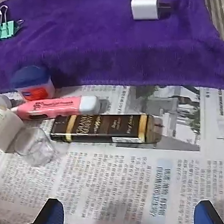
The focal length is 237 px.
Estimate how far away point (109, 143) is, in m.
0.173
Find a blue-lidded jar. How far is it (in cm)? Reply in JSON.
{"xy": [32, 81], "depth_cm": 18.7}
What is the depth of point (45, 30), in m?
0.281
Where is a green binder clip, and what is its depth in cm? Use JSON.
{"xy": [5, 30], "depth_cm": 29.4}
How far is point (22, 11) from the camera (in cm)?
32.8
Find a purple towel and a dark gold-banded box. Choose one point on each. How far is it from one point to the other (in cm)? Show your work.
Purple towel: pixel (94, 51), depth: about 17.9 cm
Dark gold-banded box: pixel (105, 127), depth: about 17.0 cm
Gap across the image: about 6.4 cm
Depth gap = 17.9 - 17.0 = 0.9 cm
Distance = sqrt(gap across the image^2 + depth gap^2) = sqrt(6.4^2 + 0.9^2) = 6.5 cm
